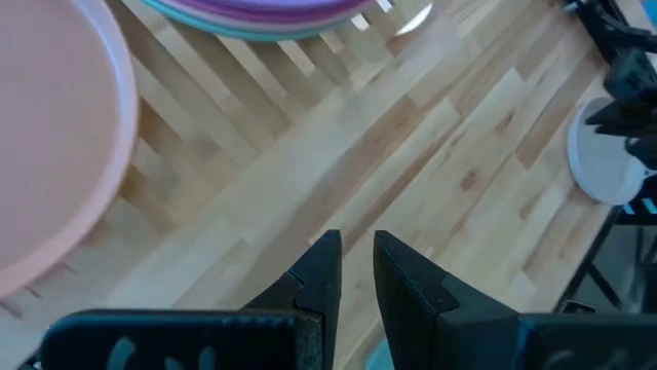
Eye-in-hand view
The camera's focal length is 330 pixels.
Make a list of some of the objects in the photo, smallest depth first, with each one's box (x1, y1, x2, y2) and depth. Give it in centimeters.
- pink plate: [0, 0, 139, 297], 16.2 cm
- teal plate: [143, 0, 344, 42], 16.6 cm
- white round lid: [567, 98, 647, 206], 58.0 cm

